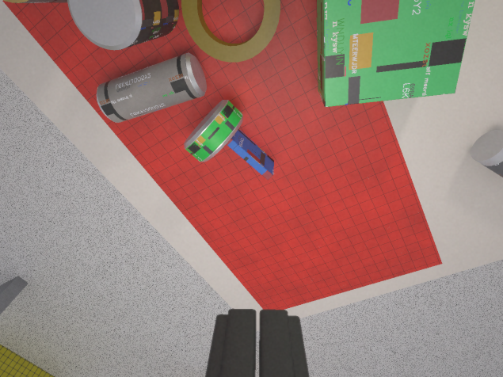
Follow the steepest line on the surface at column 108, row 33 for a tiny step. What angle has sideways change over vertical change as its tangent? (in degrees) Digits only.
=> 90
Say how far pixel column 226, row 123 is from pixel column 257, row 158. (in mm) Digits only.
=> 79
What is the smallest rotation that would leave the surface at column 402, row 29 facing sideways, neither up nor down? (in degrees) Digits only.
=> 90
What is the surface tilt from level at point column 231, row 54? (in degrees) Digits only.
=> 0
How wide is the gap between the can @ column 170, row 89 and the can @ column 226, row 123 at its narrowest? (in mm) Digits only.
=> 21
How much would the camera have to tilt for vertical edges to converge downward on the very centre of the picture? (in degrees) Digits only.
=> 32
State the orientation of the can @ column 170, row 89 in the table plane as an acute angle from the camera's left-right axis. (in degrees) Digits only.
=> 18
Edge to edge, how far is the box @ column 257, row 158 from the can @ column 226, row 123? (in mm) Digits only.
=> 4
